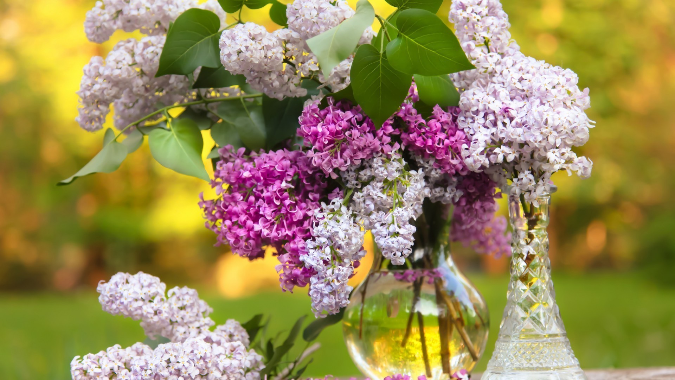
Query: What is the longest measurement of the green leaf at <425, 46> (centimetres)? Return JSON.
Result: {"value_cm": 7.6}
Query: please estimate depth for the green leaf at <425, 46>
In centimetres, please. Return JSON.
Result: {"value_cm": 83.6}
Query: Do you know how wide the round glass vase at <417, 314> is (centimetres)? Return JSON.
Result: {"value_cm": 13.6}
